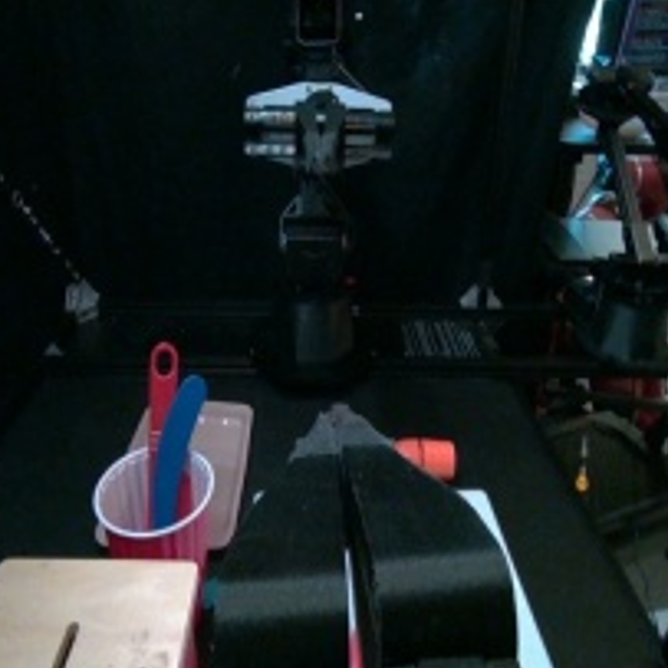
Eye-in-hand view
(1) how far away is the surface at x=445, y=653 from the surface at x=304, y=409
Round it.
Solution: 59 centimetres
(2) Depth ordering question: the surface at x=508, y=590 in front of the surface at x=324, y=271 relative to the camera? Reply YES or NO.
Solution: YES
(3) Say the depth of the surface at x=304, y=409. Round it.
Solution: 65 centimetres
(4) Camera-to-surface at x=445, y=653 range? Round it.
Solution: 7 centimetres
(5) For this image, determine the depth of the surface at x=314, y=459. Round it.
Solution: 11 centimetres
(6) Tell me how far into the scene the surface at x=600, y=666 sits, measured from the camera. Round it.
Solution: 40 centimetres
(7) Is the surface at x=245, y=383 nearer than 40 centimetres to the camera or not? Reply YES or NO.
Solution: NO
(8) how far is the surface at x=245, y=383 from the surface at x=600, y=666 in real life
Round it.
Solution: 47 centimetres
